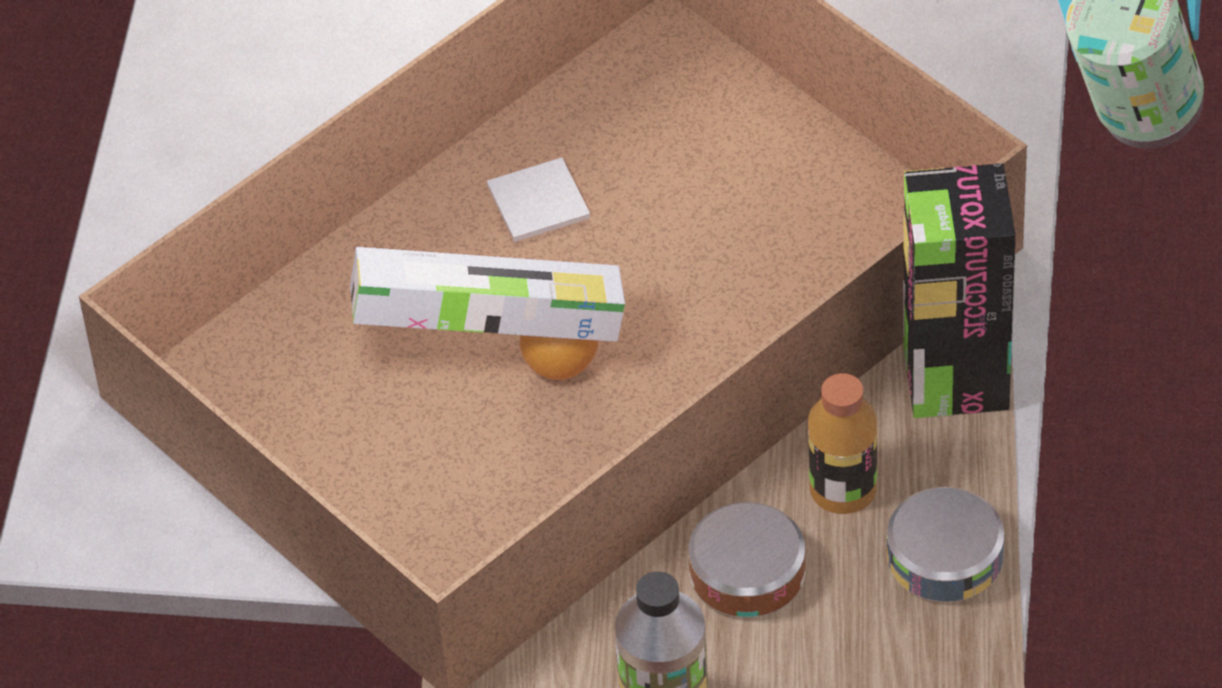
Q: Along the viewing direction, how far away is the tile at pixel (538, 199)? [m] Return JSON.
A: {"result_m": 3.51}
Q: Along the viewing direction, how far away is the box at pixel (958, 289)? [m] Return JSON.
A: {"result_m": 3.25}
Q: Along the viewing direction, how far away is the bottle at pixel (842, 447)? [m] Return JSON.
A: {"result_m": 3.25}
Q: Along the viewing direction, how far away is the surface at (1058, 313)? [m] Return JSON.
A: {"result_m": 4.23}
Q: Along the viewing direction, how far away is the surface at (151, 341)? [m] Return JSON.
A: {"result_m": 3.42}
